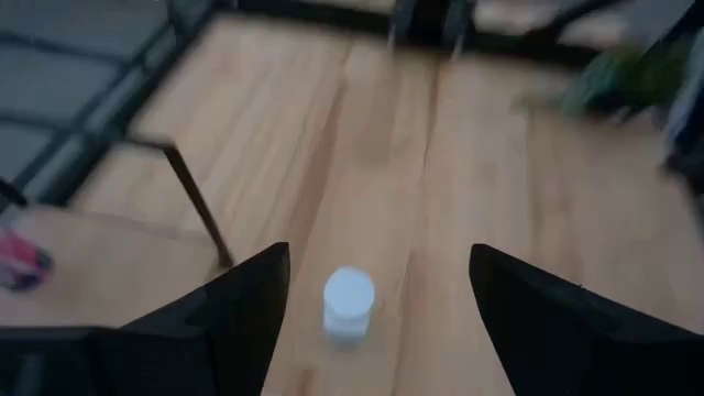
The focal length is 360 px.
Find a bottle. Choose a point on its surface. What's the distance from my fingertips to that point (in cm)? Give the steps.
Where the fingertips would meet: pixel (387, 263), depth: about 11.0 cm
Bottle: pixel (349, 303), depth: about 27.3 cm
Forward = object depth - fingertip depth = 27.3 - 11.0 = 16.3 cm
Right of the fingertips: about -1.4 cm
Down from the fingertips: about 5.9 cm
Straight-line distance = sqrt(forward^2 + right^2 + down^2) = sqrt(16.3^2 + (-1.4)^2 + 5.9^2) = 17.4 cm
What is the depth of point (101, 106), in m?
1.673
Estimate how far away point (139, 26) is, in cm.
202.2
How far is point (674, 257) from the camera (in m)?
0.400
